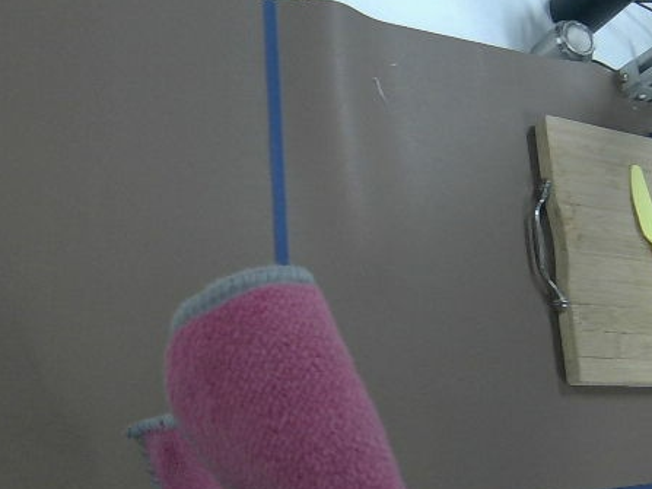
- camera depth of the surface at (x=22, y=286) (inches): 15.9
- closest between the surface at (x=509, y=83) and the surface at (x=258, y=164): surface at (x=258, y=164)
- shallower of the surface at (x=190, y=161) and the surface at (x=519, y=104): surface at (x=190, y=161)
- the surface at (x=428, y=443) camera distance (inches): 18.8
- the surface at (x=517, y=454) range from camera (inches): 19.9
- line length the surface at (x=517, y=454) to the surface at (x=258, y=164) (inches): 11.5
